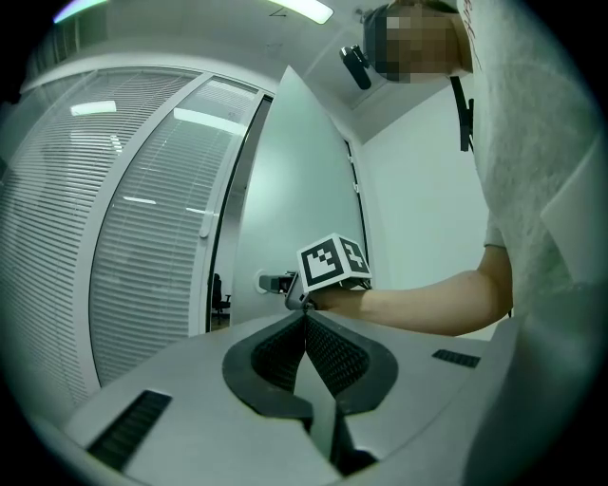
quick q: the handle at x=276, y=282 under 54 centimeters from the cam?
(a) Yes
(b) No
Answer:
(a)
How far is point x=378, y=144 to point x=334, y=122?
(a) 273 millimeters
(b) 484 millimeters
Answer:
(b)
